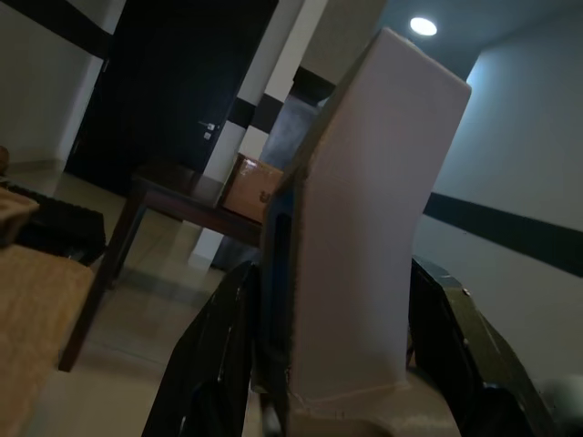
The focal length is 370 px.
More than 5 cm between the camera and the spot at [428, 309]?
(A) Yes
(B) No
(A) Yes

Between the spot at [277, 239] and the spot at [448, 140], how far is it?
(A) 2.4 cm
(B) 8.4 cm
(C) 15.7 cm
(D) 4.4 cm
(D) 4.4 cm

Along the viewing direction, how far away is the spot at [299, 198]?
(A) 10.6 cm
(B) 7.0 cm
(B) 7.0 cm

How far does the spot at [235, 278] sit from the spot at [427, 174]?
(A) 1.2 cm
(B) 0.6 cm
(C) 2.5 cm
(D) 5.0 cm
(D) 5.0 cm

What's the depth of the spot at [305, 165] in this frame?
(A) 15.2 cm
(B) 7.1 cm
(B) 7.1 cm

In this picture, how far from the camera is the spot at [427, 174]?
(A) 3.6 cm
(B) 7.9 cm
(B) 7.9 cm

